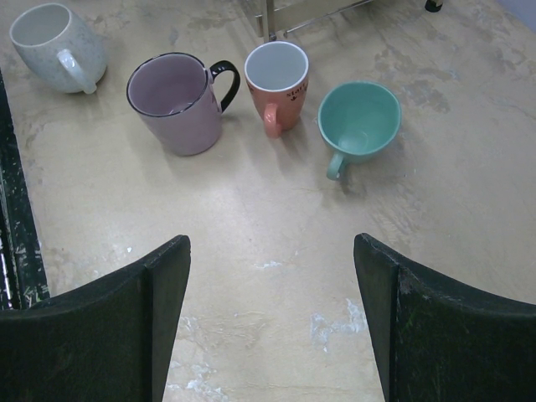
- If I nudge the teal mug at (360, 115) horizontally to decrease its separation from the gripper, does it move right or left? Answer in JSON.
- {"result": "left"}
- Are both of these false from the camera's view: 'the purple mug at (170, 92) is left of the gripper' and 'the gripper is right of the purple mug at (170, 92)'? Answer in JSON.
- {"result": "no"}
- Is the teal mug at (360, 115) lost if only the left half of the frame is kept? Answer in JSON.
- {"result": "yes"}
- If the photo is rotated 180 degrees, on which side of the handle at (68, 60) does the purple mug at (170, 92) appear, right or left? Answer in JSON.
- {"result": "left"}
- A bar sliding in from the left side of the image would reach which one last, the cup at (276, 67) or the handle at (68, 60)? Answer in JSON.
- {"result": "the cup"}
